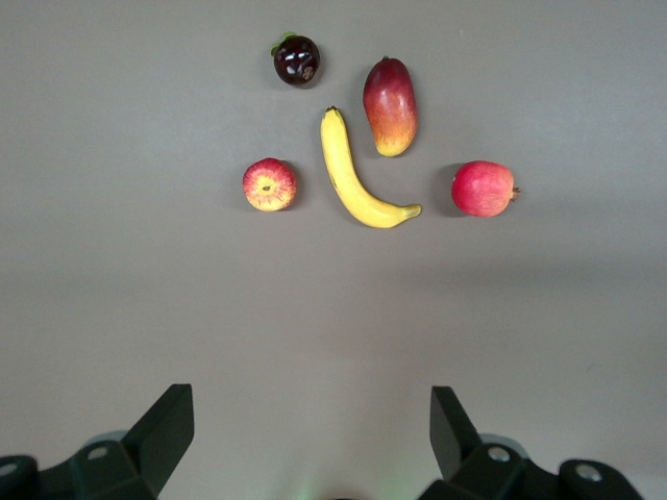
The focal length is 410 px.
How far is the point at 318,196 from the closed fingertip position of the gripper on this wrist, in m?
0.459

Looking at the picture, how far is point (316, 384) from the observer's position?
2.186 ft

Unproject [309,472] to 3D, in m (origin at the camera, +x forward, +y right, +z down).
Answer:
(0.706, -0.049, 0.383)

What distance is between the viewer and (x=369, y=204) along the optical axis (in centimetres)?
56.2

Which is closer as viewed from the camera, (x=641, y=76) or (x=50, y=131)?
(x=641, y=76)

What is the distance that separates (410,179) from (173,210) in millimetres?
360

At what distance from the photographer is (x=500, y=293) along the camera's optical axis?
0.611m

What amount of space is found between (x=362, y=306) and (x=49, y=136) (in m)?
0.539

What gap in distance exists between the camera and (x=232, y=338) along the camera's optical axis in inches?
25.92

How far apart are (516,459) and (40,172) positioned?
2.431 feet

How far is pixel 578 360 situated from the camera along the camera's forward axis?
0.626m

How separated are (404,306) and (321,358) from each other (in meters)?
0.160

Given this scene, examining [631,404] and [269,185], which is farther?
[631,404]

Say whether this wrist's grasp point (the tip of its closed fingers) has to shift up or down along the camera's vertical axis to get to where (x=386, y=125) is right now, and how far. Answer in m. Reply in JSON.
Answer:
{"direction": "up", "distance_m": 0.229}

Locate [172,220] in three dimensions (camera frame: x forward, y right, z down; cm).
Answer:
(62.1, -25.3, -5.3)

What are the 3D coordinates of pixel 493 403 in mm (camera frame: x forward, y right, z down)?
(652, 254, 242)

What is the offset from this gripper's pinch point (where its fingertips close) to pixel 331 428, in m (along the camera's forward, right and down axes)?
(0.519, 0.002, 0.233)

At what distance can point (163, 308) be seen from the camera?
655 mm

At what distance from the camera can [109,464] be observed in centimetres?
9.9

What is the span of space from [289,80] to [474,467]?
52.4 centimetres

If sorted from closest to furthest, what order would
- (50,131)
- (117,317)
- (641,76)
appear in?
(641,76)
(50,131)
(117,317)

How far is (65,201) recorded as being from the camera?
2.048 ft

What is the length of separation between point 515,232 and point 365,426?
0.396 meters

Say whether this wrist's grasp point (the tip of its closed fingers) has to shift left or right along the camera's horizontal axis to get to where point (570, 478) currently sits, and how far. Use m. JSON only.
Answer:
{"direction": "right", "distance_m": 0.066}

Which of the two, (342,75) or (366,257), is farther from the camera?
(366,257)

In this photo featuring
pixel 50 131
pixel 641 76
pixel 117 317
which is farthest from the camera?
pixel 117 317

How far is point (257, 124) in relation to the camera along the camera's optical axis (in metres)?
0.581
